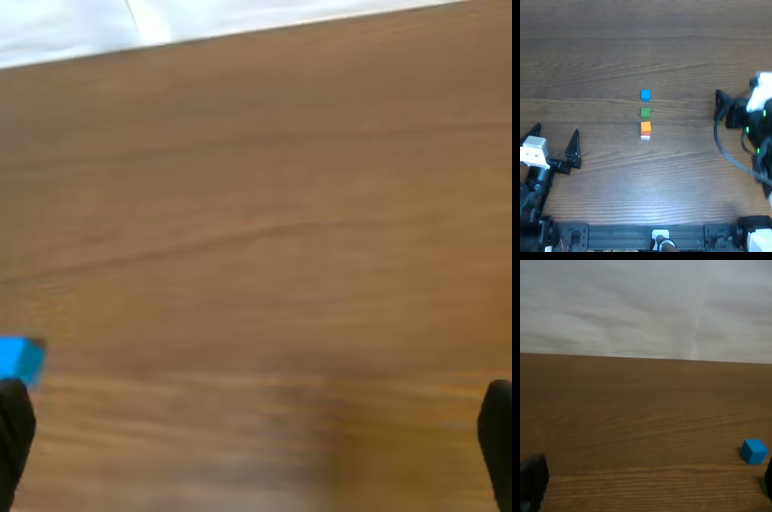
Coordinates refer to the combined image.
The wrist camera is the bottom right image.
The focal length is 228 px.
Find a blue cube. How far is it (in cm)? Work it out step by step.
Position in the image: (754, 450)
Edge pixels: (754, 439), (754, 464)
Size in the image = 464 - 439 = 25 px
Physical size ≈ 3.8 cm
Distance = focal length × physical size / size in the image = 228 × 3.8 / 25 = 34.7 cm
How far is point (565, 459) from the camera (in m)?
0.31
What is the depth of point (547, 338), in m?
0.58
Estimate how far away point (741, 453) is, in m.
0.36
